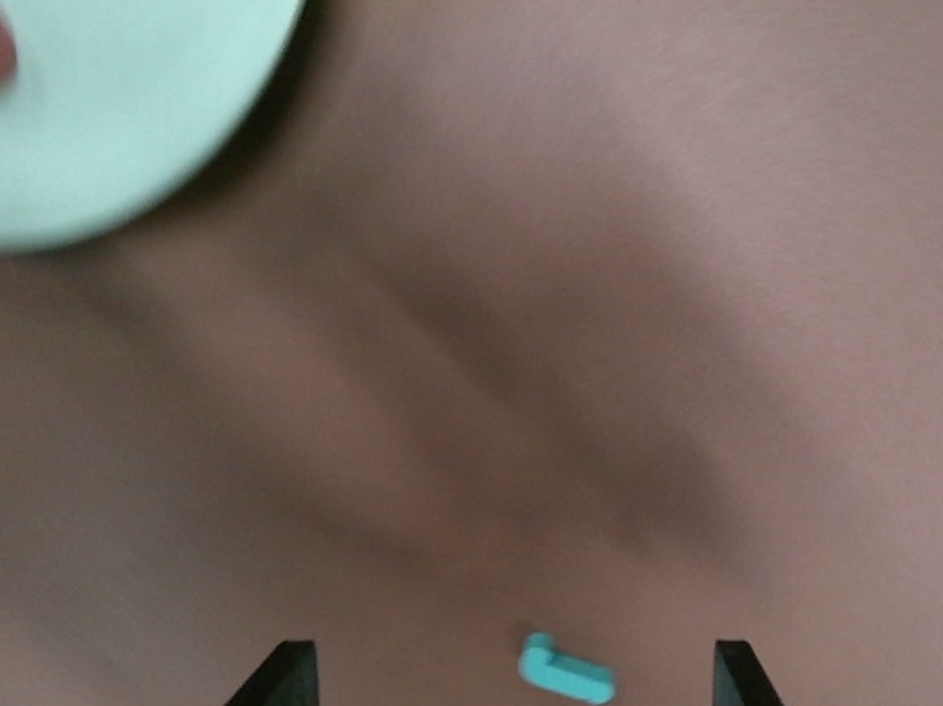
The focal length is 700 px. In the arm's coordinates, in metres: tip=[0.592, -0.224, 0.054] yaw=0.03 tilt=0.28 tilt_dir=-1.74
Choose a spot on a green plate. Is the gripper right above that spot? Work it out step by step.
Green plate: pixel (146, 54)
Spot straight below the gripper: (537, 523)
Offset right in the picture ≈ -0.096 m
Offset up in the picture ≈ 0.138 m
Picture right, in the arm's axes = (cos(yaw), sin(yaw)) = (cos(0.03), sin(0.03)) = (1.000, 0.030)
Picture up, in the arm's axes = (-sin(yaw), cos(yaw)) = (-0.030, 1.000)
Move = offset right · picture right + offset up · picture up = -0.096 · (1.000, 0.030) + 0.138 · (-0.030, 1.000) = (-0.100, 0.135) m
Target = tip + move = (0.592, -0.224) + (-0.100, 0.135) = (0.492, -0.089) m
Distance to move = √((-0.100)² + 0.135²) = 0.168 m
Lined up (within 0.02 m)? 0.168 ≥ 0.02, so no
